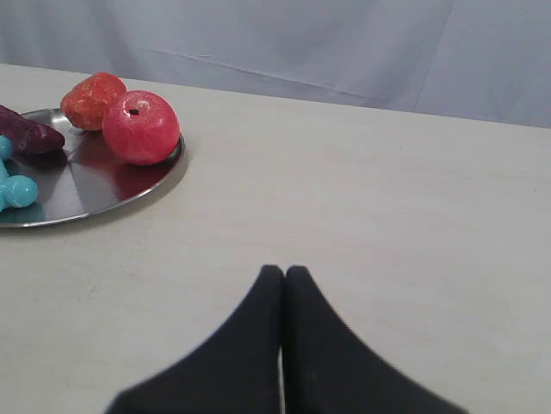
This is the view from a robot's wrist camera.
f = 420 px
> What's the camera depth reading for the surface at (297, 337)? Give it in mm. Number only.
82
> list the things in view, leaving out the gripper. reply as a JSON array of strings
["metal plate", "round red fruit", "orange-red fruit-like object", "dark purplish-red elongated object", "teal object with rounded knobs", "light tabletop", "pale grey backdrop"]
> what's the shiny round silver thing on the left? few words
a metal plate or tray
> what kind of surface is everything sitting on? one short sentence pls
It's a flat, light-coloured tabletop with a faint wood grain.
